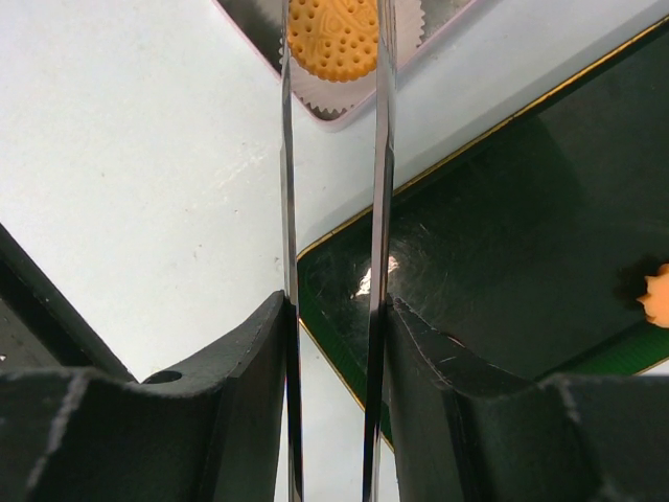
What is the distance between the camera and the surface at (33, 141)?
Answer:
approx. 0.255 m
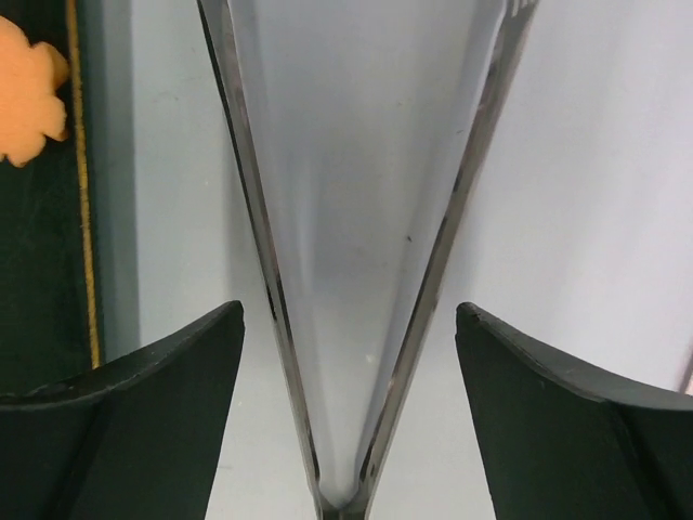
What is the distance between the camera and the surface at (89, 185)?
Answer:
approx. 0.151 m
